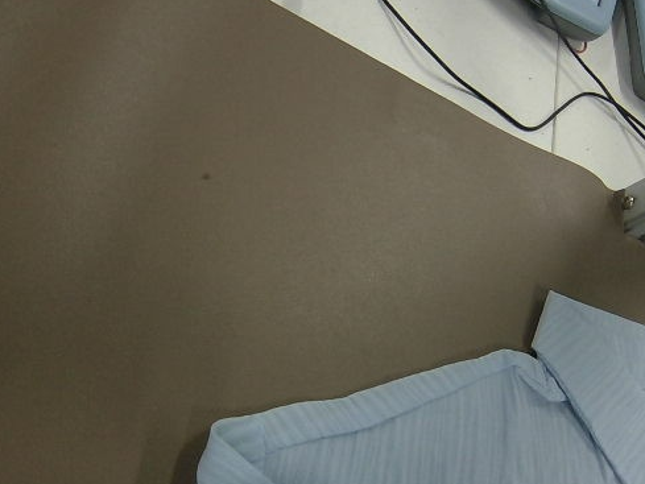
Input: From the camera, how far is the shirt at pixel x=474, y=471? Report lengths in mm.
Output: approx. 273 millimetres
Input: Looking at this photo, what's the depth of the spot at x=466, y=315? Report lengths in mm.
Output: approx. 307 millimetres
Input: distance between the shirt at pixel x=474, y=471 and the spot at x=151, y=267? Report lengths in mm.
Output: approx. 168 millimetres
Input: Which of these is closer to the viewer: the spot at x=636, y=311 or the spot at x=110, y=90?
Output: the spot at x=110, y=90
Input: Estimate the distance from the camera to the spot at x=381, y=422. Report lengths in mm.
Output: approx. 264 millimetres
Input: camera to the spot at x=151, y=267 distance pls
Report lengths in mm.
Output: approx. 247 millimetres
